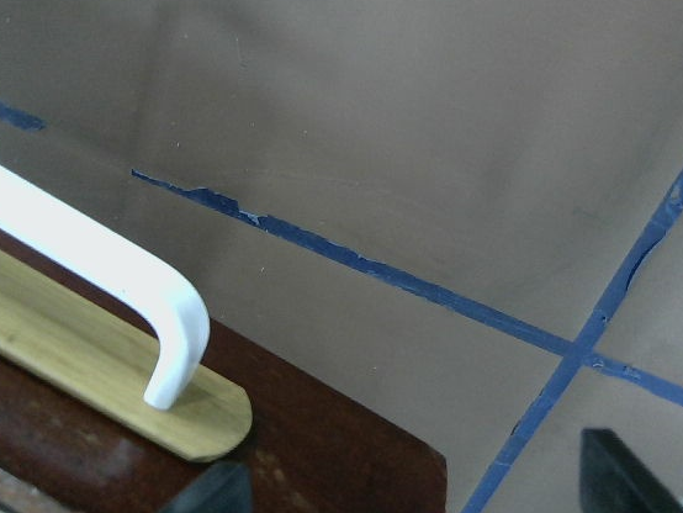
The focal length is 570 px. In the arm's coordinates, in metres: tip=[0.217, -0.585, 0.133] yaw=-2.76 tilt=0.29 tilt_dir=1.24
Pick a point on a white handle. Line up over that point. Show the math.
White handle: at (1, 197)
Going straight down, the gripper lands at: (434, 266)
Error right in the image ≈ -0.095 m
Error up in the image ≈ 0.073 m
Image right, in the arm's axes = (cos(yaw), sin(yaw)) = (cos(-2.76), sin(-2.76)) = (-0.928, -0.372)
Image up, in the arm's axes = (-sin(yaw), cos(yaw)) = (0.372, -0.928)
Move = error right × image right + error up × image up = -0.095 × (-0.928, -0.372) + 0.073 × (0.372, -0.928) = (0.115, -0.032) m
Target = tip + move = (0.217, -0.585) + (0.115, -0.032) = (0.332, -0.617) m
Distance to move = √(0.115² + (-0.032)²) = 0.119 m
Lined up before the move (within 0.02 m)? 0.119 ≥ 0.02, so no
